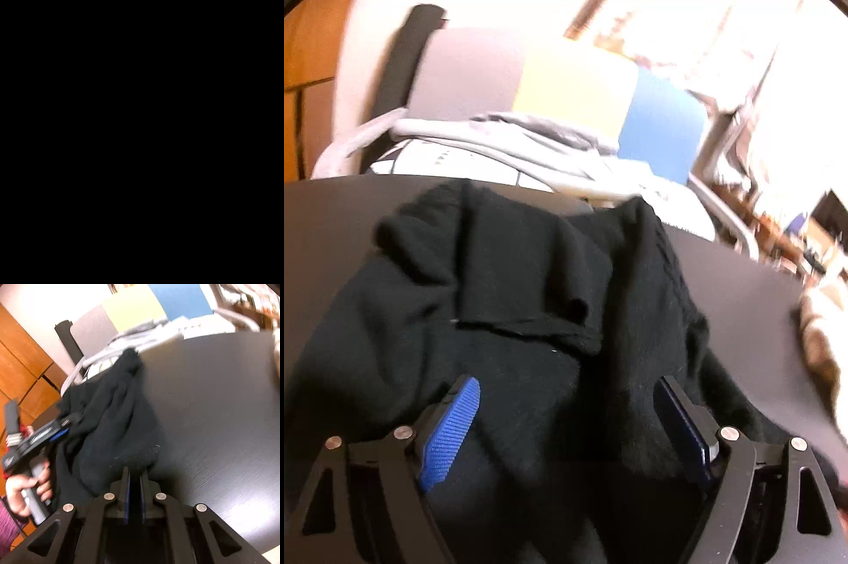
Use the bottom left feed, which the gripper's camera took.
(1) The dark table at (223, 412) vs point (212, 359): is the first one nearer the camera? Return a boolean.
Solution: True
(2) Point (204, 377) vs point (168, 500): is the first one nearer the camera? Return a boolean.
Solution: False
(3) Point (57, 378) vs point (132, 464): is the first one nearer the camera? Return a boolean.
Solution: False
(4) Point (206, 461) vs point (207, 354): is the first one nearer the camera? Return a boolean.
Solution: True
(5) I want to know how far the dark table at (223, 412) is from point (57, 378). Roughly is fine.
Solution: Measured point to point, the dark table at (223, 412) and point (57, 378) are 64 in apart.
